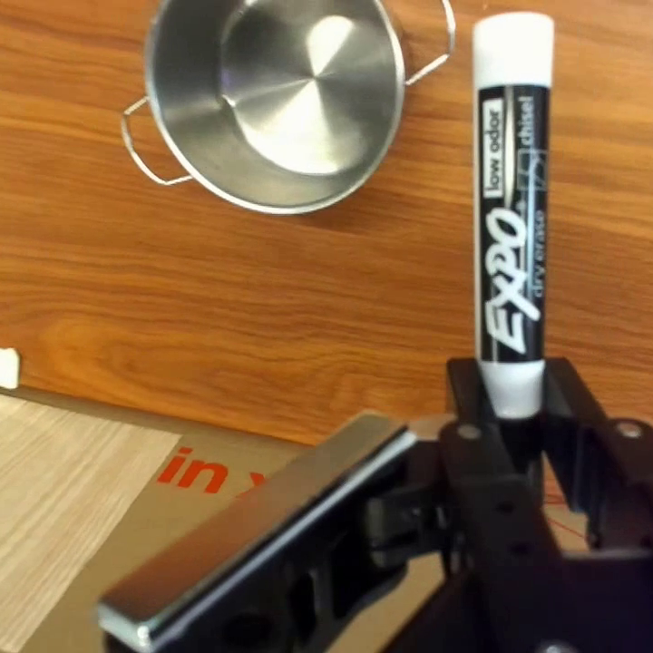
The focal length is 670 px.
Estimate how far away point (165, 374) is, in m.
0.38
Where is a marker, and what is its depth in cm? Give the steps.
Pixel: (513, 34)
Edges: (475, 215), (546, 215)
Size in the image = 546 − 475 = 71 px
Physical size ≈ 1.6 cm
Depth = focal length × physical size ÷ size in the image = 670 × 1.6 ÷ 71 = 15.1 cm
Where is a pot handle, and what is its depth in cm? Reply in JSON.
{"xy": [126, 114], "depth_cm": 32.1}
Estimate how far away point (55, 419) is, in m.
0.38
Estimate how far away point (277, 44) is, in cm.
29.7
